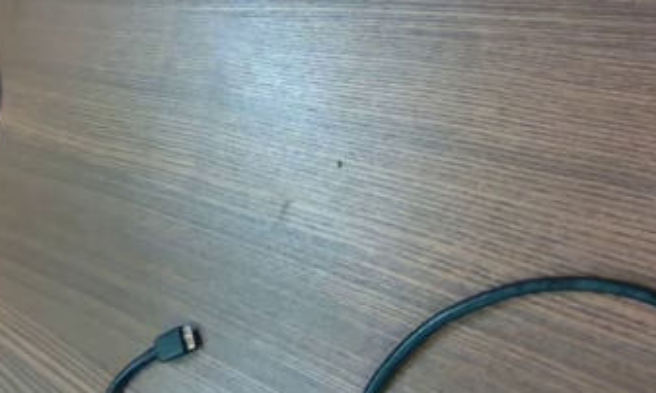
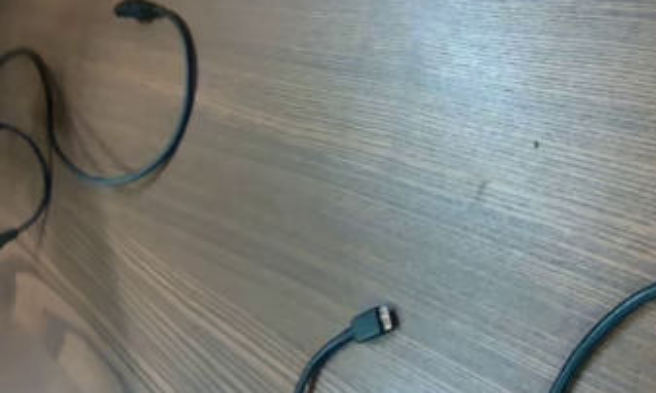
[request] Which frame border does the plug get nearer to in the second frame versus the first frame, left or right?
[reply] Right.
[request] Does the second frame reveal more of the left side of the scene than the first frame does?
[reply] Yes.
